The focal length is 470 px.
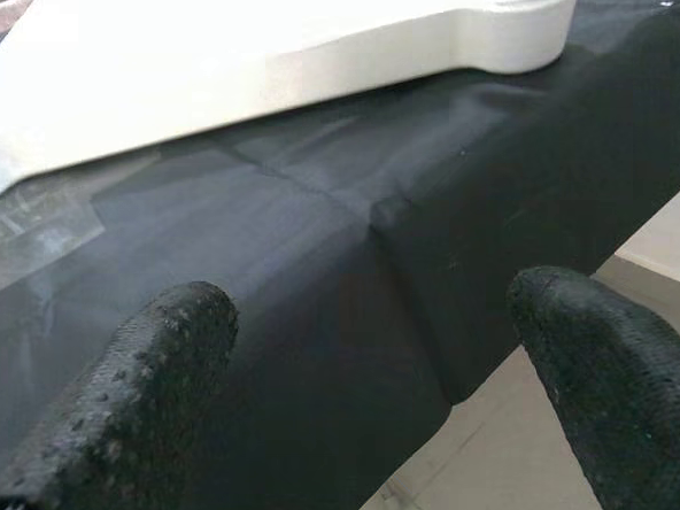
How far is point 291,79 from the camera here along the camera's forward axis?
0.844 feet

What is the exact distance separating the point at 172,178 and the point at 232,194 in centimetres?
4.9

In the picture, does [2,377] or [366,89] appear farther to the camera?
[366,89]

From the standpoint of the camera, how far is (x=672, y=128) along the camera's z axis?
27.7cm

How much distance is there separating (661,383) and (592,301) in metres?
0.02

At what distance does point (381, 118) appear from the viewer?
0.816 feet

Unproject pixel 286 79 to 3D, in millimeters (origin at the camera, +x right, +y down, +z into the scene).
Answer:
(-29, -97, 257)

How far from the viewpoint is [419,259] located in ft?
0.66

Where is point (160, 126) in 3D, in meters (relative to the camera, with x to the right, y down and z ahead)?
(-0.107, -0.076, 0.276)

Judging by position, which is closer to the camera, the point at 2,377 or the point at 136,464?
the point at 136,464

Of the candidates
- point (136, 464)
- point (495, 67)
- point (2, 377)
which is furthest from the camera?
point (495, 67)

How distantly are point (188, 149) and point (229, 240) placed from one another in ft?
0.35

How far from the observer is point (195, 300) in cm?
8.5

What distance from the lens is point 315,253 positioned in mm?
194

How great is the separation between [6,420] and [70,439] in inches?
5.59

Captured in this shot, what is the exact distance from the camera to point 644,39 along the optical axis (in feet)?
0.85

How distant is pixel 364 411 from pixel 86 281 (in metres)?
0.14

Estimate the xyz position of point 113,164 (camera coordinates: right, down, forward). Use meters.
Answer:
(-0.141, -0.056, 0.291)

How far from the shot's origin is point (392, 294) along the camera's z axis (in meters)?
0.20

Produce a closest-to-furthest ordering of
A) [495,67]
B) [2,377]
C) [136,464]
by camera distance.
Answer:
[136,464], [2,377], [495,67]

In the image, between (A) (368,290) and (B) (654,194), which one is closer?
(A) (368,290)

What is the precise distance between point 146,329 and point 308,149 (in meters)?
0.19

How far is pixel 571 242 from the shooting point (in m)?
0.25
